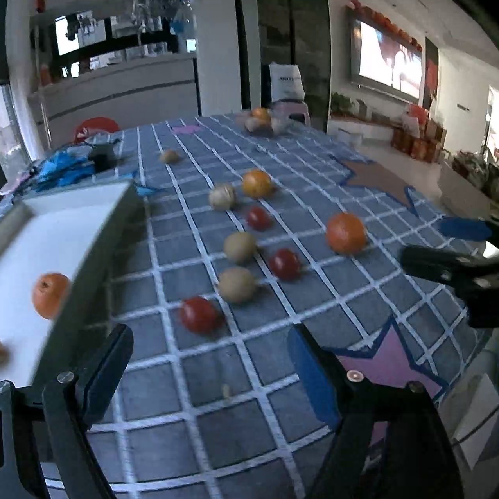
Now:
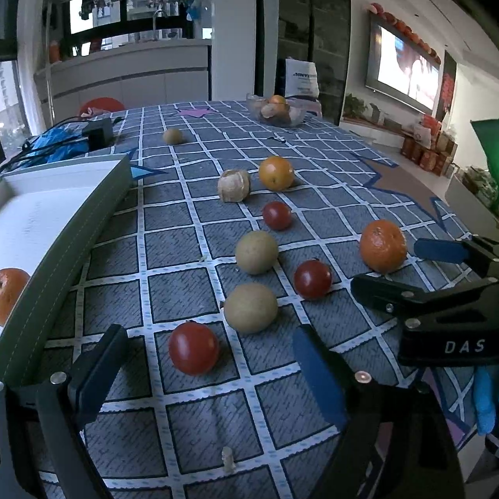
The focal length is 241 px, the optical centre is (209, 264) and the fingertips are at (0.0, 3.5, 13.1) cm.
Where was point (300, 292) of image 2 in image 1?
[276, 274]
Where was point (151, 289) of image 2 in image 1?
[163, 279]
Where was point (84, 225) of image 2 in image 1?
[106, 239]
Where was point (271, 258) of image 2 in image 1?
[251, 251]
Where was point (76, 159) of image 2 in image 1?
[87, 183]
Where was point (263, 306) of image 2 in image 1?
[245, 283]
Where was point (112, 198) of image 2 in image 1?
[125, 215]
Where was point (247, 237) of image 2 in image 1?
[232, 237]
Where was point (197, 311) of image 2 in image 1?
[199, 292]
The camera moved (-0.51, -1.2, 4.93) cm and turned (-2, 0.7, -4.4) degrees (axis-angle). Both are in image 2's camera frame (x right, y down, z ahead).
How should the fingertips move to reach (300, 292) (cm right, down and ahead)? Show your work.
Same point in image 1: (276, 274)
Lens distortion: too large to triangulate
Estimated depth ≈ 12.8 cm
Right of the camera ≈ 5.1 cm
Down from the camera ≈ 1.5 cm
From the fingertips = (right, down, depth) − fingertips = (5.1, 1.5, 12.8) − (0.0, 3.5, 13.1) = (5.1, -2.0, -0.3) cm
Between the fingers? no
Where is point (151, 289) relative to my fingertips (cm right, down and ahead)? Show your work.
Same point in image 1: (163, 279)
Lens distortion: small
Without the rotation = (163, 279) rotated by (2, -0.7, 4.4) degrees = (159, 267)
Shift in y = 267 − 289 = -22 px
Pixels from centre = 267 − 264 = 3 px
Depth = (focal length × move down − pixels from centre × move ahead) ÷ shift = (241 × (-1.2) − 3 × 4.93) ÷ (-22) = (-289.2 − 14.79) ÷ (-22) = -303.99 ÷ (-22) = 13.8 cm
Right of the camera = (x − centre x) × depth ÷ focal length = (151 − 209) × 13.8 ÷ 241 = -3.3 cm
Down from the camera = (y − centre y) × depth ÷ focal length = (289 − 264) × 13.8 ÷ 241 = 1.4 cm
From the fingertips = (right, down, depth) − fingertips = (-3.3, 1.4, 13.8) − (0.0, 3.5, 13.1) = (-3.3, -2.1, 0.7) cm
Between the fingers? maybe
